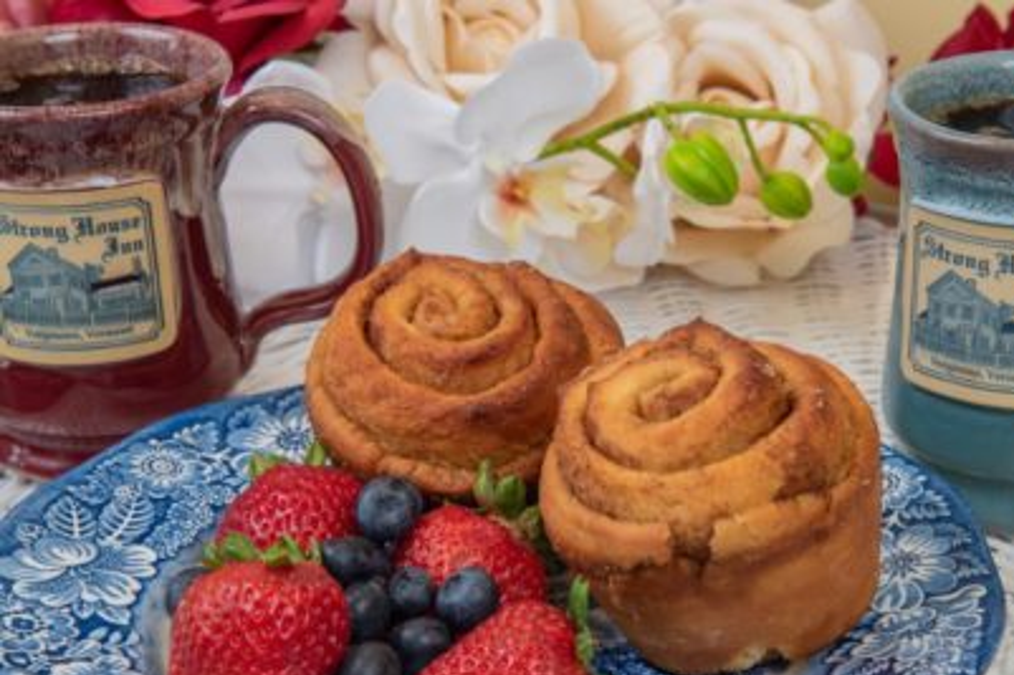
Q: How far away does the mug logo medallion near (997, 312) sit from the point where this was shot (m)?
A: 0.749
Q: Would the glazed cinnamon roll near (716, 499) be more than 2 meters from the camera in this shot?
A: nope
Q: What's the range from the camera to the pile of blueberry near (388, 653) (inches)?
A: 25.9
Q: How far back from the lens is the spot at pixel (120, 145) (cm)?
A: 76.6
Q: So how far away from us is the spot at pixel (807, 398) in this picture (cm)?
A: 68.6
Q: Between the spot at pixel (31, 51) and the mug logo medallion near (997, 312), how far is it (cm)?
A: 28.2
